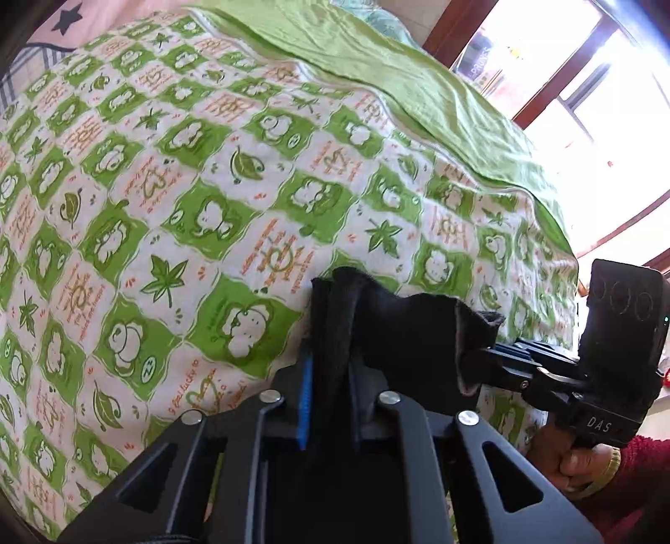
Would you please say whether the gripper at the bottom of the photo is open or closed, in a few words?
Partly open, around dark fabric

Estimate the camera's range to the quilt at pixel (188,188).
About 135 mm.

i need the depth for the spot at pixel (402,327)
About 130 mm.

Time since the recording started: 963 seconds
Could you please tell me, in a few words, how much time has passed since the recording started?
963 seconds

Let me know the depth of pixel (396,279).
About 156 mm.

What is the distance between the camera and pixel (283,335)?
About 129 mm.

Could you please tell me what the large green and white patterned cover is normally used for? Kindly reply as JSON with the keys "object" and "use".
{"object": "green and white patterned cover", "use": "covering a bed and keeping a person warm"}

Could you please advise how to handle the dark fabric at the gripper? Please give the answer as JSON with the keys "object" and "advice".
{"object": "dark fabric", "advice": "Grip it firmly but gently, and lift it slowly so that it does not snag or pull on the bedding."}

